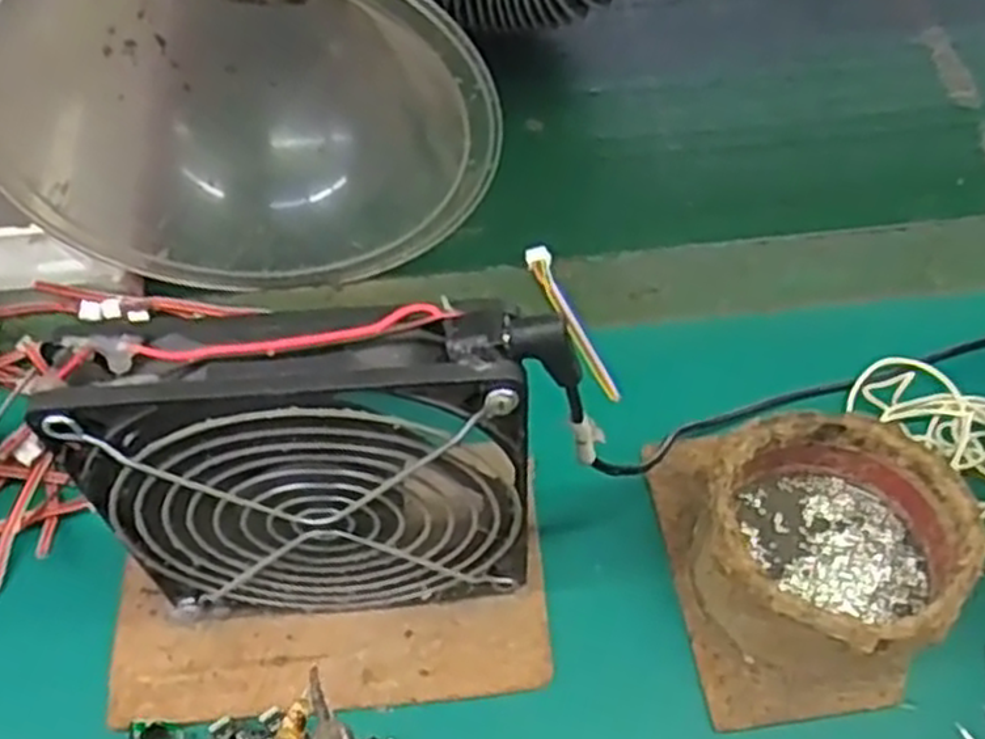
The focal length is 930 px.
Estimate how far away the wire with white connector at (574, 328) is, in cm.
38.6
